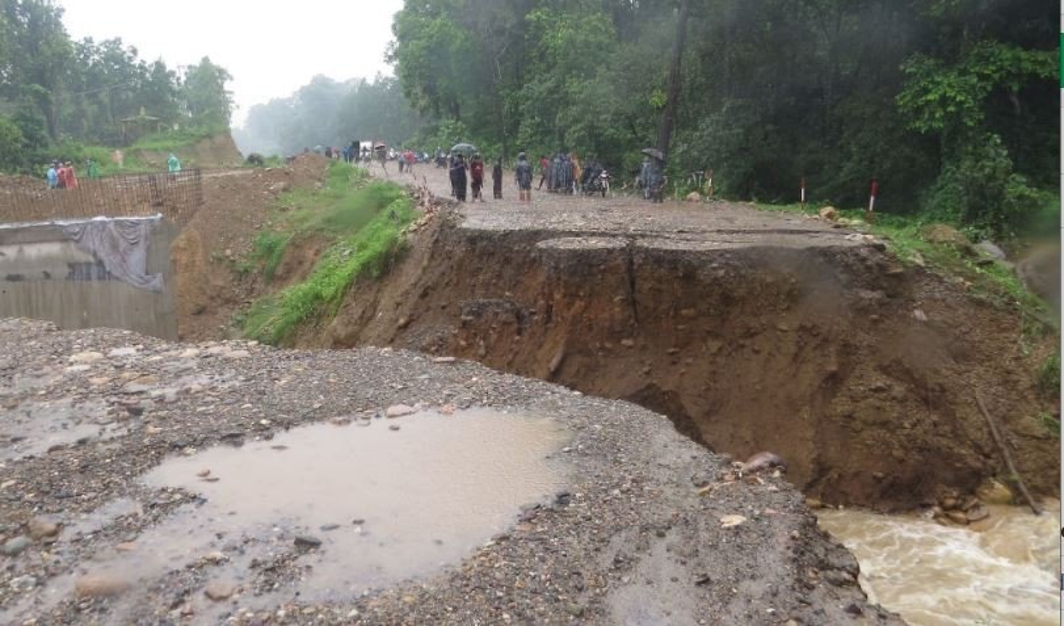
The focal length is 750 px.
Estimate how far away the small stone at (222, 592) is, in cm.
431.2
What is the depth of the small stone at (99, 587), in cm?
436.3
